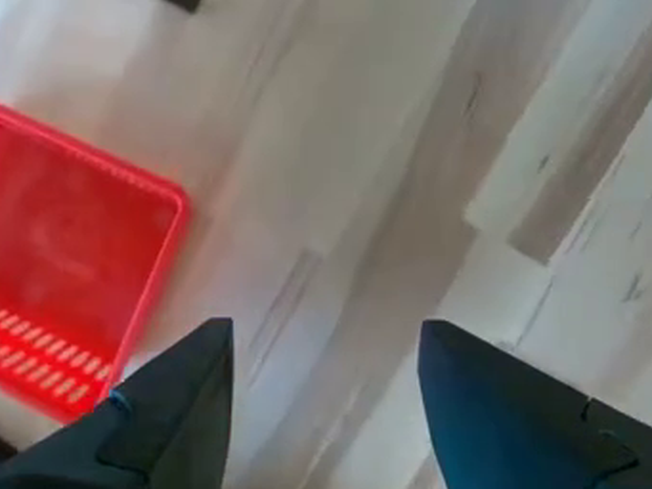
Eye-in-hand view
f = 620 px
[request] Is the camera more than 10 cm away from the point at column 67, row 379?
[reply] yes
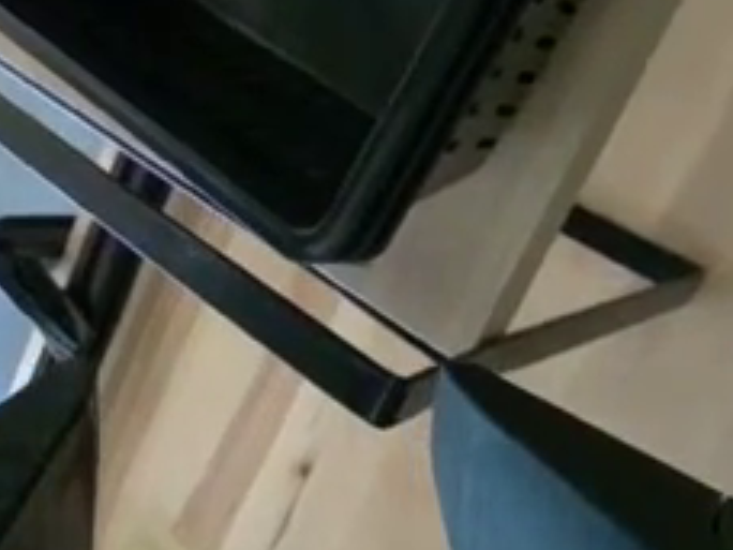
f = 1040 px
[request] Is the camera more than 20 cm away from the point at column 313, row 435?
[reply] yes
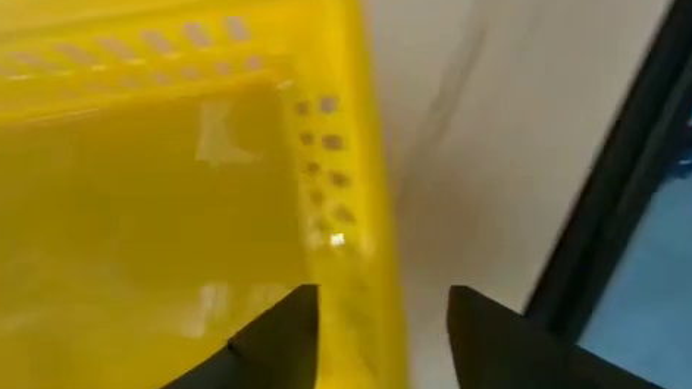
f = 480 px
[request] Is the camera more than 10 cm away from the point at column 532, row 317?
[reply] yes
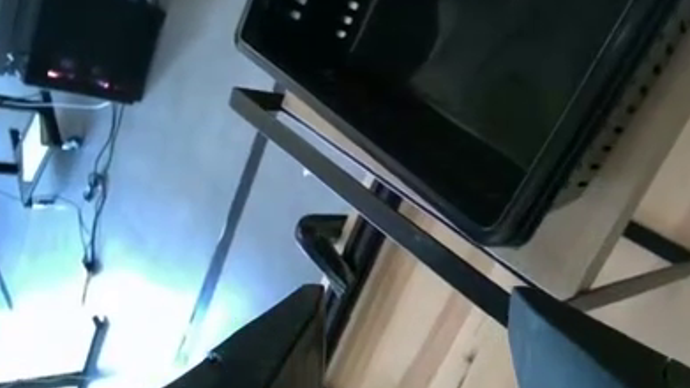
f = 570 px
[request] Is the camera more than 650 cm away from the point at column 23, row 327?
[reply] no
